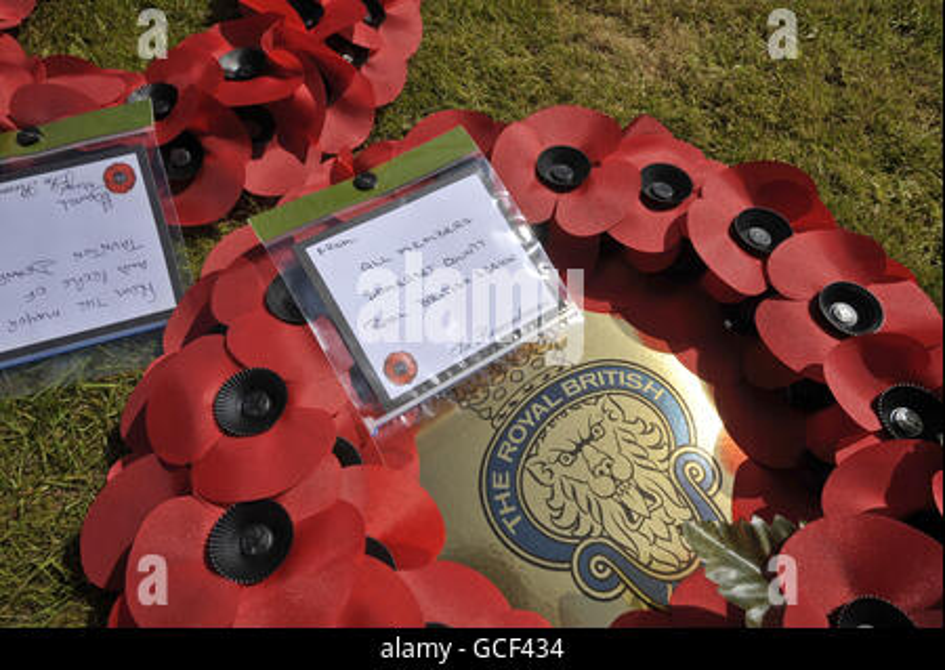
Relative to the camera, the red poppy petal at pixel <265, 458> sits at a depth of 14.6 inches.
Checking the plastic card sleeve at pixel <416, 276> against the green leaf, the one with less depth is the green leaf.
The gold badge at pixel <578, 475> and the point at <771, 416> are 3.3 inches apart.
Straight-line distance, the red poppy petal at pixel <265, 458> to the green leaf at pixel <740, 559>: 6.9 inches.
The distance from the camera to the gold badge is 15.9 inches.
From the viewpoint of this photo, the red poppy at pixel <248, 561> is 13.9 inches away.
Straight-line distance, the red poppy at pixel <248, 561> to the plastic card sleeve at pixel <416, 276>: 5.3 inches.
